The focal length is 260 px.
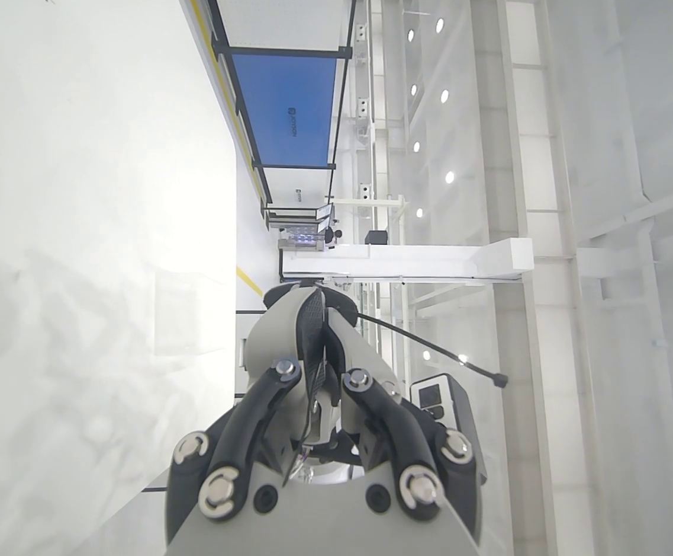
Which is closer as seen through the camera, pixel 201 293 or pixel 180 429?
pixel 180 429

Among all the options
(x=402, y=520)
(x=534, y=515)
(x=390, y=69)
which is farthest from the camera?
(x=390, y=69)

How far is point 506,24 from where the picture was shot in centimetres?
389.3

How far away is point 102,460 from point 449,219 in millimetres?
4624

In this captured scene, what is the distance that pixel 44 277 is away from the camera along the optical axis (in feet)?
0.512

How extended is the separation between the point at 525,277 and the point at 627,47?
2503 mm

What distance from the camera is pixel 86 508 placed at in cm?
17.4

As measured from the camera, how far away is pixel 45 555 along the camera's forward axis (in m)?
0.142

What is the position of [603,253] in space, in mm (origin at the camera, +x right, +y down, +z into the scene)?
(2863, -238, 3062)

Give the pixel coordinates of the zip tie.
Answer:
(432, 345)

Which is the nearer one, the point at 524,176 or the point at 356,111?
the point at 524,176

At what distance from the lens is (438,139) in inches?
177.55

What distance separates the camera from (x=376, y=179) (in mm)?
4768

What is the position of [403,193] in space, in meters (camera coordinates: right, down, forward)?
(1.163, -1.441, 4.837)

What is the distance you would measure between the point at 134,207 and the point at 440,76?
553.3 centimetres

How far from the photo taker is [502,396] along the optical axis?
127.90 inches

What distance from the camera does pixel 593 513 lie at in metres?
2.646

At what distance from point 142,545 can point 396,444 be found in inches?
63.22
